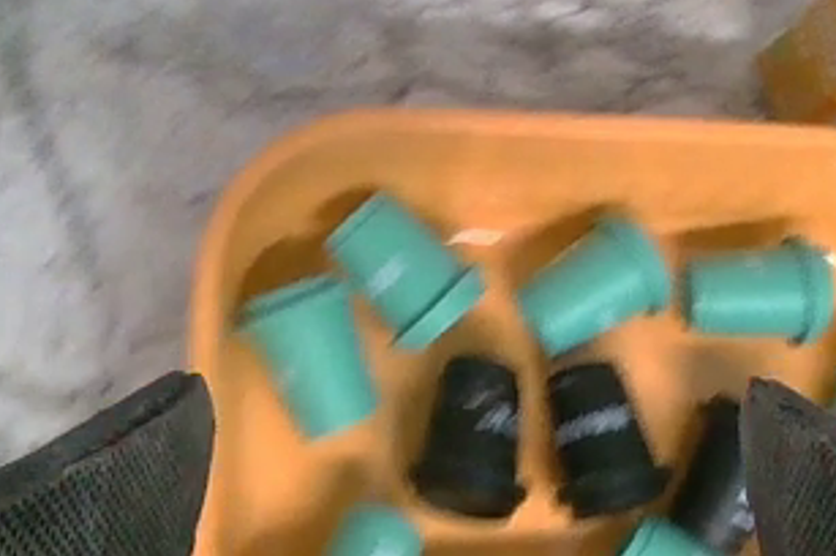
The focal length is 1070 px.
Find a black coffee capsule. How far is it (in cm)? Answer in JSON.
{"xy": [603, 451], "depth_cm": 30.6}
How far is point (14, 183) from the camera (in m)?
0.323
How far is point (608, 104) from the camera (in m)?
0.376
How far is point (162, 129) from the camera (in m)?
0.338
